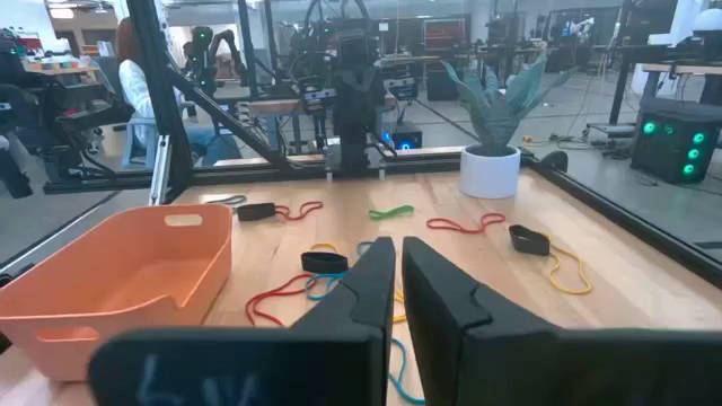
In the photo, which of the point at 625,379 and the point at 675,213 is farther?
the point at 675,213

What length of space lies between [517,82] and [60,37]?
4.11 meters

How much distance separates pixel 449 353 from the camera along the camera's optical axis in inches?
2.67

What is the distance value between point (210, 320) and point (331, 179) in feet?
1.39

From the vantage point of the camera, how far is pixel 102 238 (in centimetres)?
40.0

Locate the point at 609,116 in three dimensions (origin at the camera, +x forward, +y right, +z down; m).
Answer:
(3.971, 2.735, -0.933)

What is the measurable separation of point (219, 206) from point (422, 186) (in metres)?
0.39

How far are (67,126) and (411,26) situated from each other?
360.0 centimetres

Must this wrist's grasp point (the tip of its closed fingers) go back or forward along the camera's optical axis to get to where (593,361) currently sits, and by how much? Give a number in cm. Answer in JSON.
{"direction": "back", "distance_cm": 7.4}

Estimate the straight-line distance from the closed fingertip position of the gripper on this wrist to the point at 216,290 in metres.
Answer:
0.34

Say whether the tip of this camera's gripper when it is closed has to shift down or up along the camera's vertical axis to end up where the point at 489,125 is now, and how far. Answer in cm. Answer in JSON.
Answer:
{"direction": "up", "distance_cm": 14.5}

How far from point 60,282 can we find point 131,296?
0.243 ft

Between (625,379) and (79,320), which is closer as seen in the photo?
(625,379)

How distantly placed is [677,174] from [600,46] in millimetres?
1725

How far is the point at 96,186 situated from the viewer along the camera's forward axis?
76.7cm

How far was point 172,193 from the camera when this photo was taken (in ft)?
2.32

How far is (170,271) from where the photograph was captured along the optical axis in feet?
1.47

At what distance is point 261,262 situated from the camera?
0.47 m

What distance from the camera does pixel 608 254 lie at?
0.45 meters

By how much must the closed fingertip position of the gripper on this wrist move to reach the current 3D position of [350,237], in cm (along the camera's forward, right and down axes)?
(41.0, -2.4, 3.2)

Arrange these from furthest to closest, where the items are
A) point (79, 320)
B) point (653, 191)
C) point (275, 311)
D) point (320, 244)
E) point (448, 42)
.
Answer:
point (448, 42)
point (653, 191)
point (320, 244)
point (275, 311)
point (79, 320)

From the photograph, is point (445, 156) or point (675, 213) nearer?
point (445, 156)

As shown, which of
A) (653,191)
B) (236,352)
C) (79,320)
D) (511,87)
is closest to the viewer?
(236,352)

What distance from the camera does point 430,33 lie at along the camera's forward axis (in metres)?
3.77

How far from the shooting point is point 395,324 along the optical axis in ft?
1.16

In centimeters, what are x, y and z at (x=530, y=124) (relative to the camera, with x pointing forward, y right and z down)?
(419.0, 196.4, -88.9)

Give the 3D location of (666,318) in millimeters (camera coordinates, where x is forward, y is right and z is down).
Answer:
(342, 289, 110)
